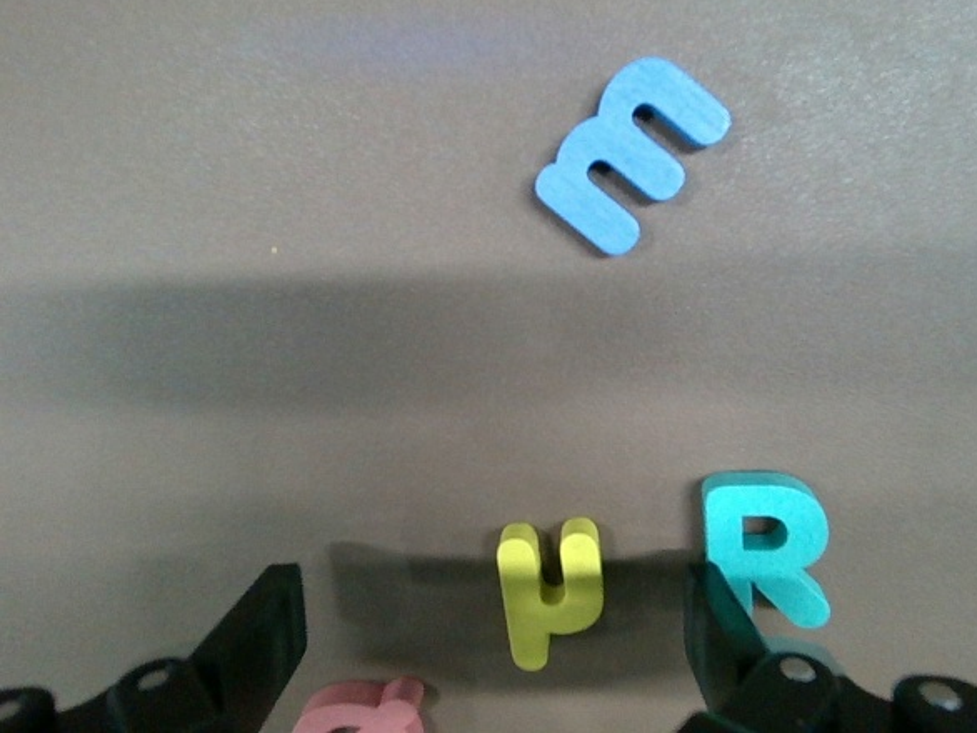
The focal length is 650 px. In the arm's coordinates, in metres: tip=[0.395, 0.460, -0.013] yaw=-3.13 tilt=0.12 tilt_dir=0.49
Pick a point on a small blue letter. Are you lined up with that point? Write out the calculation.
Small blue letter: at (764, 562)
Spot straight below the gripper: (494, 570)
Gap right in the picture ≈ 0.062 m
Gap up in the picture ≈ 0.014 m
Picture right, in the arm's axes = (cos(yaw), sin(yaw)) = (cos(-3.13), sin(-3.13)) = (-1.000, -0.012)
Picture up, in the arm's axes = (-sin(yaw), cos(yaw)) = (0.012, -1.000)
Move = gap right · picture right + gap up · picture up = 0.062 · (-1.000, -0.012) + 0.014 · (0.012, -1.000) = (-0.062, -0.015) m
Target = tip + move = (0.395, 0.460) + (-0.062, -0.015) = (0.333, 0.445) m
Distance to move = √((-0.062)² + (-0.015)²) = 0.064 m
Lined up (within 0.02 m)? 0.064 ≥ 0.02, so no
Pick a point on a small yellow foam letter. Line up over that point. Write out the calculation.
Small yellow foam letter: at (542, 608)
Spot straight below the gripper: (494, 570)
Gap right in the picture ≈ 0.013 m
Gap up in the picture ≈ 0.001 m
Picture right, in the arm's axes = (cos(yaw), sin(yaw)) = (cos(-3.13), sin(-3.13)) = (-1.000, -0.012)
Picture up, in the arm's axes = (-sin(yaw), cos(yaw)) = (0.012, -1.000)
Move = gap right · picture right + gap up · picture up = 0.013 · (-1.000, -0.012) + 0.001 · (0.012, -1.000) = (-0.013, -0.001) m
Target = tip + move = (0.395, 0.460) + (-0.013, -0.001) = (0.382, 0.459) m
Distance to move = √((-0.013)² + (-0.001)²) = 0.013 m
Lined up to begin with (within 0.02 m)? 0.013 < 0.02, so yes
